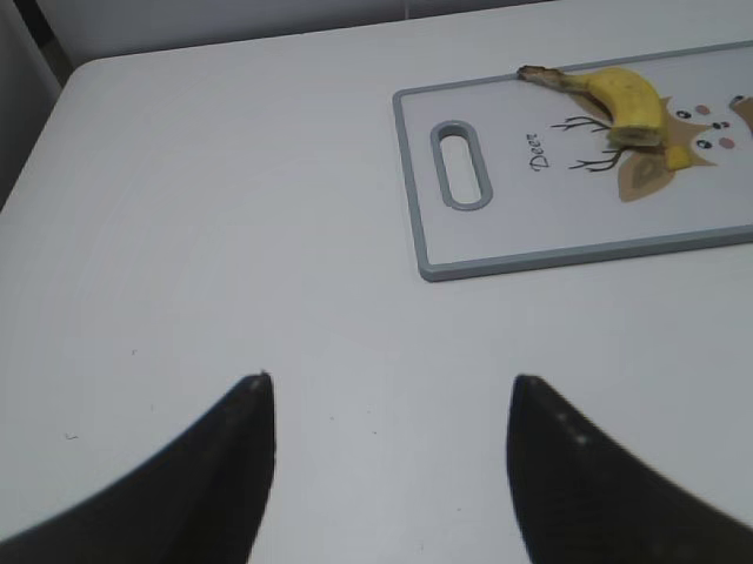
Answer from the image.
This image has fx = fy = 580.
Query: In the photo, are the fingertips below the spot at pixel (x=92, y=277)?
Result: yes
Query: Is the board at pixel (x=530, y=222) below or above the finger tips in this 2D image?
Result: above
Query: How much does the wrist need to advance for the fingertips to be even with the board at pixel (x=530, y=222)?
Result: 31.5 centimetres
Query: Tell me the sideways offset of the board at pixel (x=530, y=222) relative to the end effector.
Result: 10.8 centimetres to the right
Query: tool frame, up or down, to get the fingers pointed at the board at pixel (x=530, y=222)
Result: down
